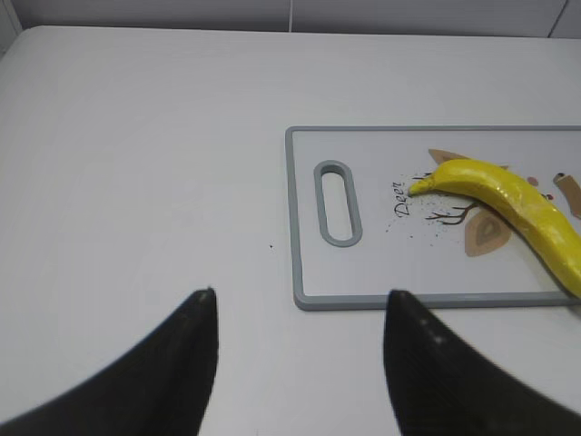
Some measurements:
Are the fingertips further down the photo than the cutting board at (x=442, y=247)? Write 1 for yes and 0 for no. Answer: 1
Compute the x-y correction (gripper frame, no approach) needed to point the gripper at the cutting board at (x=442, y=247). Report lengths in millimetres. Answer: right by 134 mm, down by 108 mm
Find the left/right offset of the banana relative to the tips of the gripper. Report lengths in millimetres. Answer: right by 178 mm
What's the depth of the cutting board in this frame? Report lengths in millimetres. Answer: ~411 mm
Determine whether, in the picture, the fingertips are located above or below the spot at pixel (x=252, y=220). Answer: below
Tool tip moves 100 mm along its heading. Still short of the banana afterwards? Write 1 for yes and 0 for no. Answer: 1
